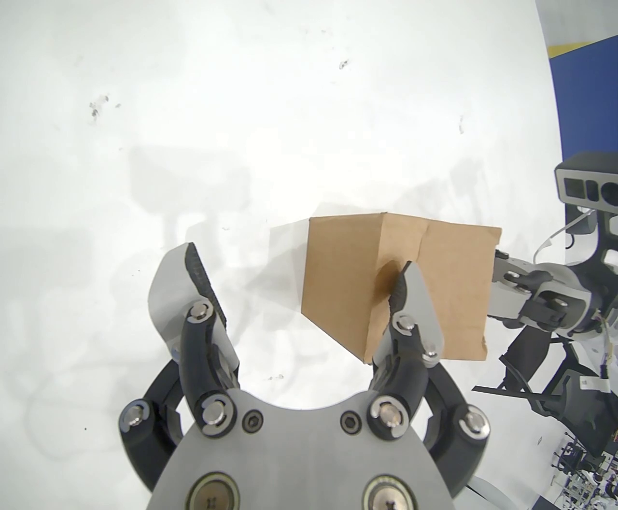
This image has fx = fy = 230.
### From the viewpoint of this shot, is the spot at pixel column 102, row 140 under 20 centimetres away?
yes

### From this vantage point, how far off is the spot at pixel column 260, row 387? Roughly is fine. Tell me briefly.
The camera is 19 centimetres from the spot at pixel column 260, row 387.

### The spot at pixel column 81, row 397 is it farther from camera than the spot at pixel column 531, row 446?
no

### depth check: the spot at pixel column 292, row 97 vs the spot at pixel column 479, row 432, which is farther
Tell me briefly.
The spot at pixel column 292, row 97.

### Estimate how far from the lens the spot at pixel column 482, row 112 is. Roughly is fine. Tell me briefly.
I'd estimate 26 centimetres.

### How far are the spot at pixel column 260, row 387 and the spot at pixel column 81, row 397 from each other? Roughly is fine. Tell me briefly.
Close to 12 centimetres.

